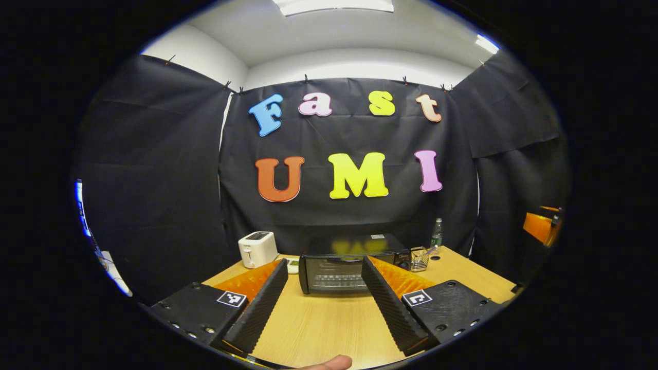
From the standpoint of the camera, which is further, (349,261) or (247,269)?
(247,269)

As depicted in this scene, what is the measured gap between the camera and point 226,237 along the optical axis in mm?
904

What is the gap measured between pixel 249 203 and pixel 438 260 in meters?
1.10

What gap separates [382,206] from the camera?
906 millimetres

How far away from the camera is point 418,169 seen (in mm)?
879

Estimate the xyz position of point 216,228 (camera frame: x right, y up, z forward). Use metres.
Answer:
(-0.694, -0.284, 0.840)

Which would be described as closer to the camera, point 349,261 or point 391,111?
point 349,261

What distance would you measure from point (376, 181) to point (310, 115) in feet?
2.12

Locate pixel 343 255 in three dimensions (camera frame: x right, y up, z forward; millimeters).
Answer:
(46, -211, 421)

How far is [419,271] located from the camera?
50.7cm

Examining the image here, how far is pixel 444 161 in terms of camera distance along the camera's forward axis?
0.86 metres

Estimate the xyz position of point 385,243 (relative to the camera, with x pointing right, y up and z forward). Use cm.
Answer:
(19.5, -20.7, 49.2)

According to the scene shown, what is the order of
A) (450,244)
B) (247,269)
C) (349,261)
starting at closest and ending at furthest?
(349,261)
(247,269)
(450,244)

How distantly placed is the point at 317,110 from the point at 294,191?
63.1 cm

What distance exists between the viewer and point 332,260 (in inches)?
16.37

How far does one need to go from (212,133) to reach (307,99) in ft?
2.31

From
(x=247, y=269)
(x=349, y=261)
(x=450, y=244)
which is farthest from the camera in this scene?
(x=450, y=244)

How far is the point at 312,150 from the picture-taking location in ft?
3.20

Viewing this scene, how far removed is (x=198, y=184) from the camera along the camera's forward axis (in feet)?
2.46

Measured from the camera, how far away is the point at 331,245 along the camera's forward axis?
1.710ft

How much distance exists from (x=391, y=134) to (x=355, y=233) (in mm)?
733

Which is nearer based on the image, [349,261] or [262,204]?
[349,261]

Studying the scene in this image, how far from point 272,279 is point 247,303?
0.04 m
